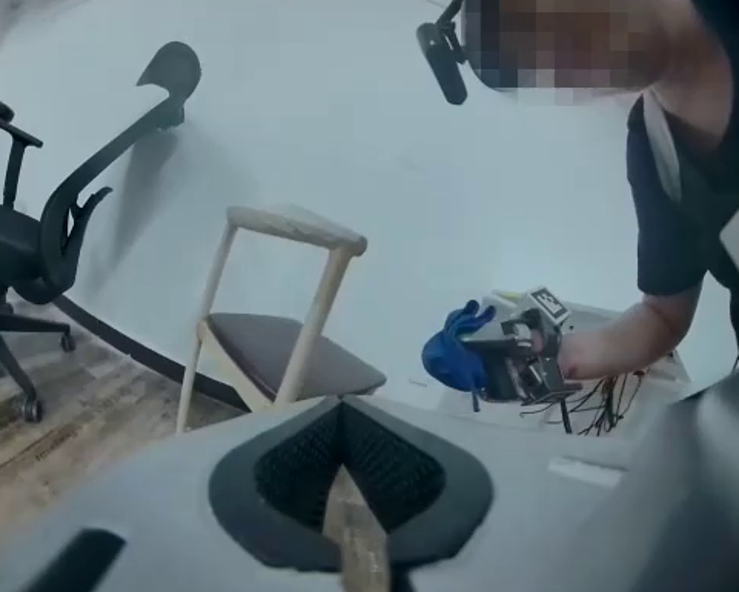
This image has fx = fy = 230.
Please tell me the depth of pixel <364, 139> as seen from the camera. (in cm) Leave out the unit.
73.5
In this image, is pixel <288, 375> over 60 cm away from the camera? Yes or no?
No
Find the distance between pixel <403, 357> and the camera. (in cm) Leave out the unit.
85.5
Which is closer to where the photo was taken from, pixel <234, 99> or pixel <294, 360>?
pixel <294, 360>
